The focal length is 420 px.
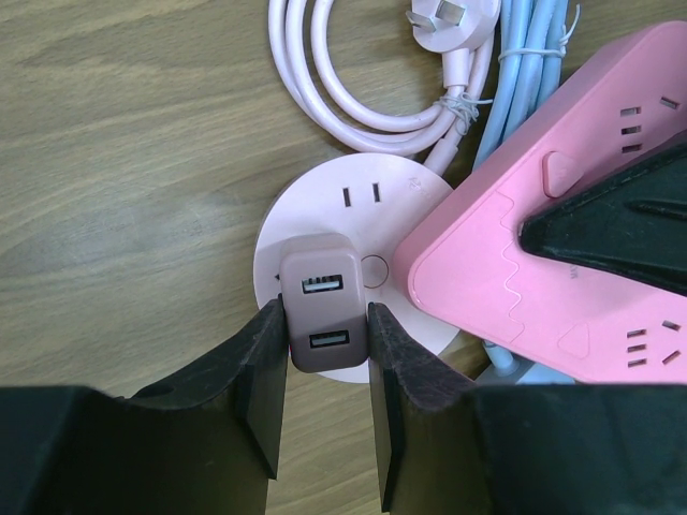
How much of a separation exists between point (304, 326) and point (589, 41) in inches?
8.25

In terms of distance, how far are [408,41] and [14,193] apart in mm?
186

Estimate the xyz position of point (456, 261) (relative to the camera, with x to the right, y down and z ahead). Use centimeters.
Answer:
(4.1, -0.1, 15.6)

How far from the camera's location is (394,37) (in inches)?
7.71

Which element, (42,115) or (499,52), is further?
(499,52)

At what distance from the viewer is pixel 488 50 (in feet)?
0.62

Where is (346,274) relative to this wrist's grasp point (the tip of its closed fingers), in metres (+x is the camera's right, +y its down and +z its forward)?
(0.006, -0.013, -0.014)

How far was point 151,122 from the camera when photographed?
18.1cm

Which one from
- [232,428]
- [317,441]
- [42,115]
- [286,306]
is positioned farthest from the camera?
[317,441]

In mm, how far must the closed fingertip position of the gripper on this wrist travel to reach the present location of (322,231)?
46

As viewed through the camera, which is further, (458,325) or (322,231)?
(322,231)

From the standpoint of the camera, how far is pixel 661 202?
128 mm

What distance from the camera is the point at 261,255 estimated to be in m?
0.18

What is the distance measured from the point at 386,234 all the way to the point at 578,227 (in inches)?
3.03

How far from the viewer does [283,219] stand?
182 mm

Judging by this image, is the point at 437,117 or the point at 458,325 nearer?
the point at 458,325

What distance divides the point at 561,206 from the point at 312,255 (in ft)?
0.28

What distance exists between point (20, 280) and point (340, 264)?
0.15 metres

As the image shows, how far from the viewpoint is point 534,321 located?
16.0 centimetres

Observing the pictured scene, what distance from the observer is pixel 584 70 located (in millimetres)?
160

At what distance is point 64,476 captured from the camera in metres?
0.04

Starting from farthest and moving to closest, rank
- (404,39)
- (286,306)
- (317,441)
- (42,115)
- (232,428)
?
(317,441) > (404,39) > (42,115) > (286,306) > (232,428)

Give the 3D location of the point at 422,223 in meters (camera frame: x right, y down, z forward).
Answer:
(0.032, -0.017, 0.177)

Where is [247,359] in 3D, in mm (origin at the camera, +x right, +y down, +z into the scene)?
(-22, 21, 91)

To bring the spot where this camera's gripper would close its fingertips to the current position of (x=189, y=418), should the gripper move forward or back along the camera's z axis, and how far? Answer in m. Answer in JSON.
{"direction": "back", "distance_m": 0.097}

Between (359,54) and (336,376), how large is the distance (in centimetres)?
15.2

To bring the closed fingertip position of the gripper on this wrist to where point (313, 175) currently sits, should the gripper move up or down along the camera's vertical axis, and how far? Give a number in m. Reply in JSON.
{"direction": "up", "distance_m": 0.054}
